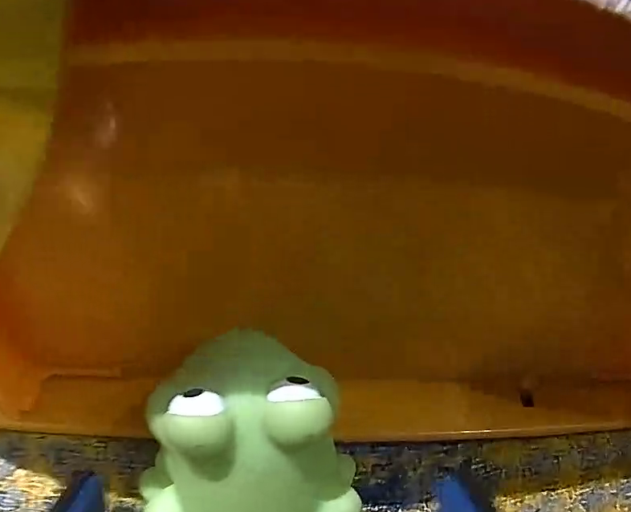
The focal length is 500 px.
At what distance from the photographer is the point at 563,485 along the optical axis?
5.05 inches

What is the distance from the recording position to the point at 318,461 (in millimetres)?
97

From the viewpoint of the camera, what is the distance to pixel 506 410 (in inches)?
5.42

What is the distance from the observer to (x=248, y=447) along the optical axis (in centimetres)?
9.1

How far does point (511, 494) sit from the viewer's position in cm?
12.7

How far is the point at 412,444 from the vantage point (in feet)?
0.452

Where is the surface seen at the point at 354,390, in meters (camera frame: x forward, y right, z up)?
(0.136, 0.011, -0.038)

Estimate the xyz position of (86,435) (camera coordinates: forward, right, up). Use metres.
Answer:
(0.129, -0.069, -0.053)

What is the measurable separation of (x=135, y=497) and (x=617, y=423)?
158 mm

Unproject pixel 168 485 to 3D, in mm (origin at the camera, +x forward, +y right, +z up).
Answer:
(98, -33, -51)

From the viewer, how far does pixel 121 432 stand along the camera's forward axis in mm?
121

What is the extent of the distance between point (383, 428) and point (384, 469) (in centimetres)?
1.4

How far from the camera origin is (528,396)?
14.4 centimetres

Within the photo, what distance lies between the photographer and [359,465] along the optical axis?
0.131m
